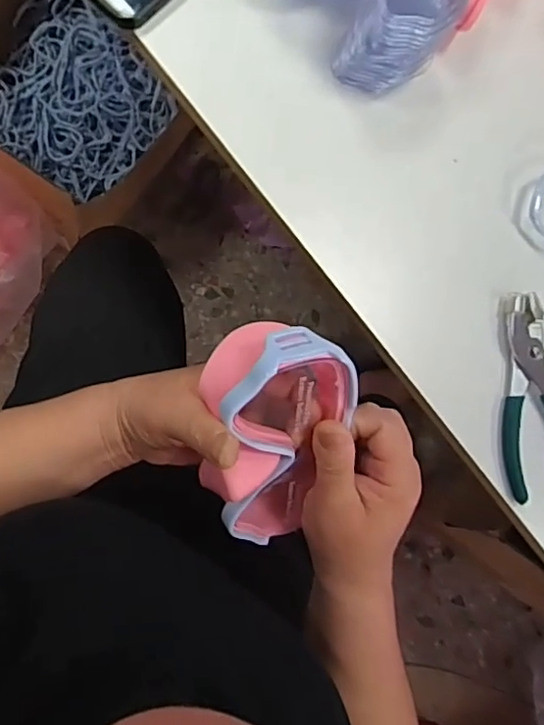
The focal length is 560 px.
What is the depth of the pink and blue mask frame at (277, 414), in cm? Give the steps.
Edge pixels: (267, 321), (267, 544)
Actual span ≈ 13.6 cm
Span in pixels = 544 - 321 = 223 px
Distance = focal length × actual span / span in pixels = 560 × 13.6 / 223 = 34.2 cm
